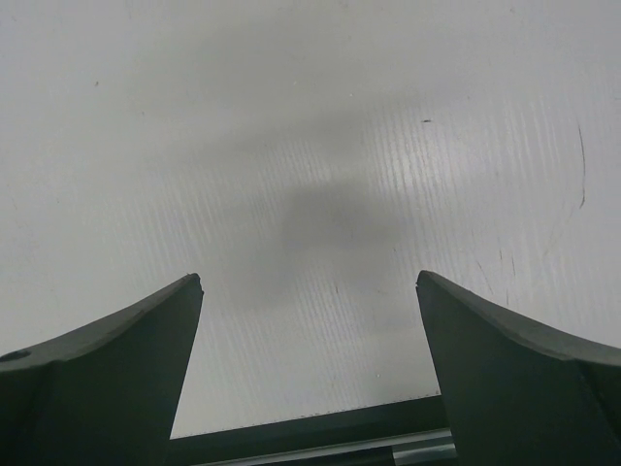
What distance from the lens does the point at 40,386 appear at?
6.2 cm

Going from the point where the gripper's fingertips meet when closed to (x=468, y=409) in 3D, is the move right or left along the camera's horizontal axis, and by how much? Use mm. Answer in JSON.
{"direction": "right", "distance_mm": 45}

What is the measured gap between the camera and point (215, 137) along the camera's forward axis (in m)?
0.24

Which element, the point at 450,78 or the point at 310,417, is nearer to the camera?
the point at 450,78

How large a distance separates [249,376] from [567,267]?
0.729 feet

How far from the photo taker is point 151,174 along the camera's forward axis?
250 millimetres

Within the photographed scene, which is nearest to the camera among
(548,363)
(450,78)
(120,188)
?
(548,363)

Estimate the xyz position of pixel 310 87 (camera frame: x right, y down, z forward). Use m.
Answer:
(-0.001, -0.092, 0.231)

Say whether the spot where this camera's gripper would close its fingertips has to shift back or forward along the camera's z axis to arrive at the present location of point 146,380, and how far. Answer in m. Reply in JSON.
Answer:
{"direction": "back", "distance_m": 0.049}

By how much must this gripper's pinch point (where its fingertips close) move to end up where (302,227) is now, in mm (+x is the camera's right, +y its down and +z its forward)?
(-5, -24, 97)

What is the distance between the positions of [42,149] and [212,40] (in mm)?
139

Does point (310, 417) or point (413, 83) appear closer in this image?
point (413, 83)

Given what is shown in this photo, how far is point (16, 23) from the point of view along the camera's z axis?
242mm

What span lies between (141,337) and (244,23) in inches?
7.98

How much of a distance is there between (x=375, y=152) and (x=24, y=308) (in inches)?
10.86

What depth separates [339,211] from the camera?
0.795ft

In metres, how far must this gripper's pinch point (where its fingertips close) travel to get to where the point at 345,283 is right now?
0.10

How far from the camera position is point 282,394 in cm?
27.0

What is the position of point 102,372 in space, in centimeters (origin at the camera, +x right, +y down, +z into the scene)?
(-4.5, 2.8, 8.0)

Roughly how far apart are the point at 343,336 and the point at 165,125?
0.18m

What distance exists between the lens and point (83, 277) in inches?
10.56

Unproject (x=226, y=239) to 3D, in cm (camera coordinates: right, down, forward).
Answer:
(-5.7, 0.1, 25.3)

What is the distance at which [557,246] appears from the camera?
0.766ft

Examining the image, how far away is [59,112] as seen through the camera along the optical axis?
0.25 meters

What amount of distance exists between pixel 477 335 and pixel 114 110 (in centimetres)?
25.1

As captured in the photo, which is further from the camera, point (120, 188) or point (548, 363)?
point (120, 188)

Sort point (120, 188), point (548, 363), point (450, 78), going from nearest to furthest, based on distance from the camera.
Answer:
point (548, 363), point (450, 78), point (120, 188)
